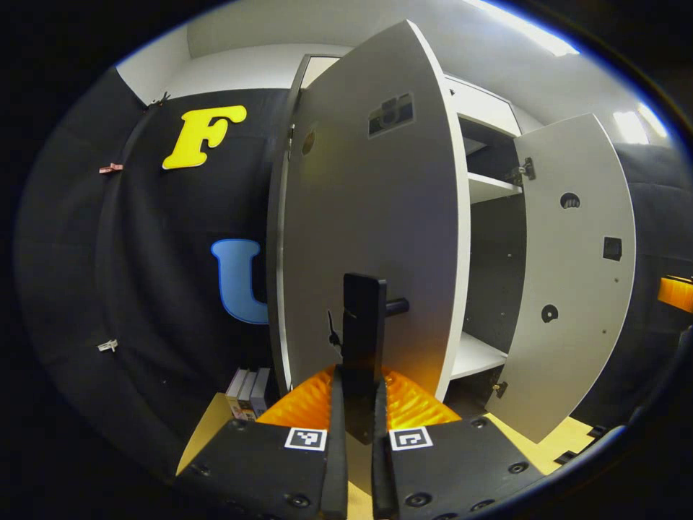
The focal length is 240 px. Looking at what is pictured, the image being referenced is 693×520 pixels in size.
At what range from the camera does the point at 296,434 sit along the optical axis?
5.4 centimetres

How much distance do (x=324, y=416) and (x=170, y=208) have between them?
704 millimetres

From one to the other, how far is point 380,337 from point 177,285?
0.654 m

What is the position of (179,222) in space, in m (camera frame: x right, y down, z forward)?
(-0.471, -0.122, 0.518)

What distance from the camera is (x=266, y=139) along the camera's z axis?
21.11 inches

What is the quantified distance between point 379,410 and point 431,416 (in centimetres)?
2.0

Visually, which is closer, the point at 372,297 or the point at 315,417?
the point at 315,417

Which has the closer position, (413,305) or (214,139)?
(413,305)

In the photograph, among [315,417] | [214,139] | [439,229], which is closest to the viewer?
[315,417]

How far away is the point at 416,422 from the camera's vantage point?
2.34 inches

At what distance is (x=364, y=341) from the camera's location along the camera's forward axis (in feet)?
0.349

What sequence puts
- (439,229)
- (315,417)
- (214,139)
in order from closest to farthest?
(315,417) < (439,229) < (214,139)

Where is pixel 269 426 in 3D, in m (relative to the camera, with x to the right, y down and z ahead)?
(-0.027, 0.063, 0.055)

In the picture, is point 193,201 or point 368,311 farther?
point 193,201

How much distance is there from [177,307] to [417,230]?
27.24 inches

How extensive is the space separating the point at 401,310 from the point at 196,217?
62.5cm

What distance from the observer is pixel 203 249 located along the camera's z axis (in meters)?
0.537

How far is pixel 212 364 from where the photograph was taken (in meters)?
0.552

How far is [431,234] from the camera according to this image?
100 millimetres

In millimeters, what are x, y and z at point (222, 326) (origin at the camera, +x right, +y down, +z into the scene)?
(-347, 209, 553)

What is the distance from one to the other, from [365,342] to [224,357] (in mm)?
647

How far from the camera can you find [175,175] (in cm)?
50.0

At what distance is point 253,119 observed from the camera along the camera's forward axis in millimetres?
525
